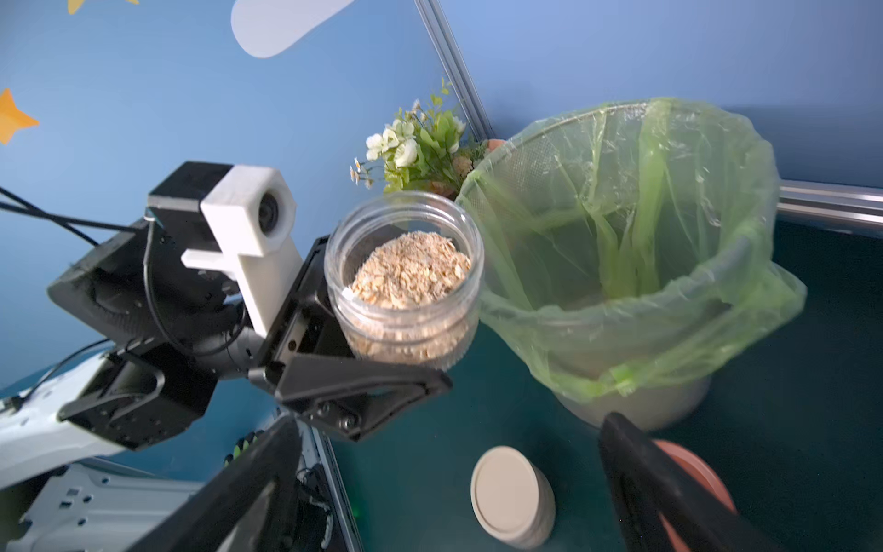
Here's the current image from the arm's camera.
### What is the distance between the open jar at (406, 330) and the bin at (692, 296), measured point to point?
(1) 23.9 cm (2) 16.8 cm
(2)

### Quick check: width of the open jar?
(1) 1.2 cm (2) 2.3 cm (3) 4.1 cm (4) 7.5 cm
(4)

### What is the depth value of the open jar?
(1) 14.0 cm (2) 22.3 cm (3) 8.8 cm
(1)

